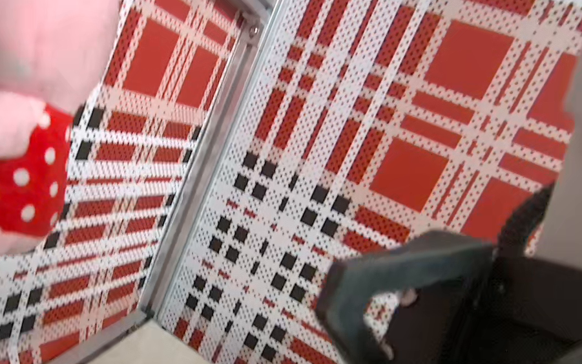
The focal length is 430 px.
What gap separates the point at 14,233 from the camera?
0.205m

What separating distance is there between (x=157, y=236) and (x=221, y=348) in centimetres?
20.1

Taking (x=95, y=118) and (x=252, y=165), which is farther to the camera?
(x=252, y=165)

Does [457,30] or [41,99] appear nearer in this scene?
[41,99]

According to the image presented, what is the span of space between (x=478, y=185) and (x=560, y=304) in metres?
0.476

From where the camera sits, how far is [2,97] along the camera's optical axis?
180mm

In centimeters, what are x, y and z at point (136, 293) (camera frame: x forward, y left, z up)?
(65.0, 24.3, -16.7)

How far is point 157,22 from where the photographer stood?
0.430 meters

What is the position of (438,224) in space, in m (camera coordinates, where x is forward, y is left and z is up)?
(0.623, -0.173, -0.052)

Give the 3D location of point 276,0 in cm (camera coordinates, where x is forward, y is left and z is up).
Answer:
(61.4, 2.7, 22.6)

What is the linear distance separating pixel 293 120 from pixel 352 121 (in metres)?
0.078

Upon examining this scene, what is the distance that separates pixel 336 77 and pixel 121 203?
0.329 metres

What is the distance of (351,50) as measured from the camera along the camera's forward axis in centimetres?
63.3

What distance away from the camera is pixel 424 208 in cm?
62.6

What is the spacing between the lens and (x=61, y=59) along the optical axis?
192 mm

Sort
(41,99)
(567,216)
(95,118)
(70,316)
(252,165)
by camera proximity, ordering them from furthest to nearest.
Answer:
(252,165)
(70,316)
(95,118)
(41,99)
(567,216)

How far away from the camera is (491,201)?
61.2 centimetres

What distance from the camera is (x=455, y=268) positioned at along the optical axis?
0.496ft

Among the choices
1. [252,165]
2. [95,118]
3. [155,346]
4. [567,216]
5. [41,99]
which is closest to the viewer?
[567,216]

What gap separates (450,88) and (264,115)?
0.753 ft

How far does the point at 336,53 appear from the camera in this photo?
63.7 centimetres

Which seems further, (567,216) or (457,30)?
(457,30)

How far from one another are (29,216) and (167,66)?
306mm
